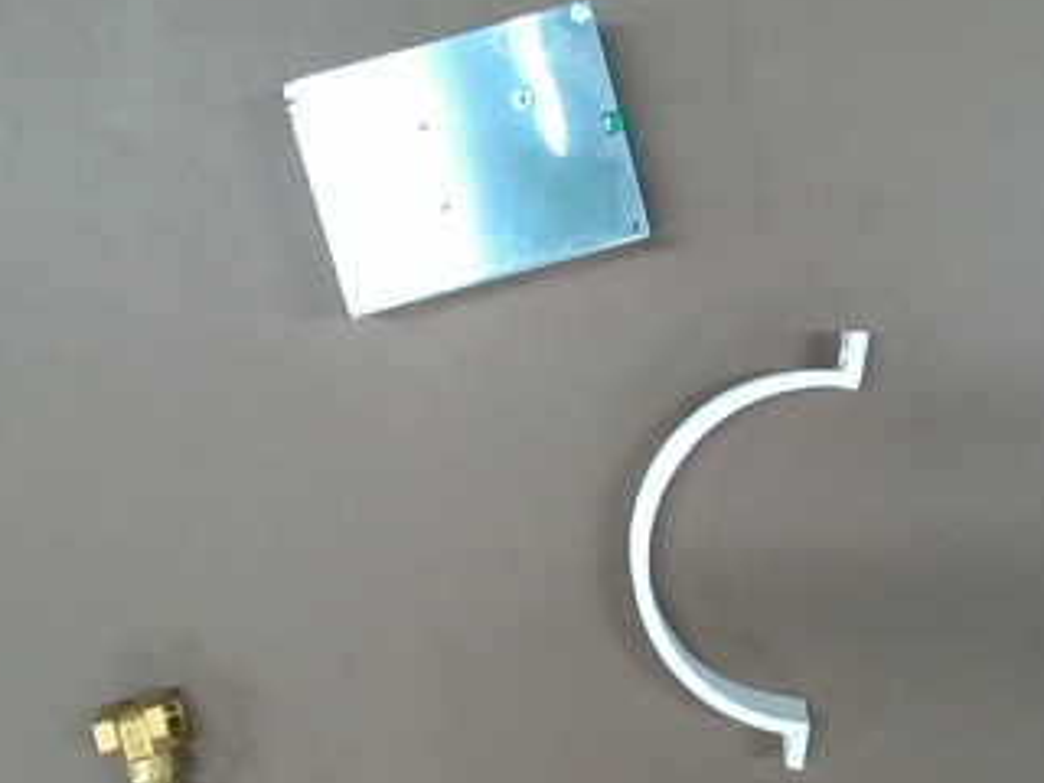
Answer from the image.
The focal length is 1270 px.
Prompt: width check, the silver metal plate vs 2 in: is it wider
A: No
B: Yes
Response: B

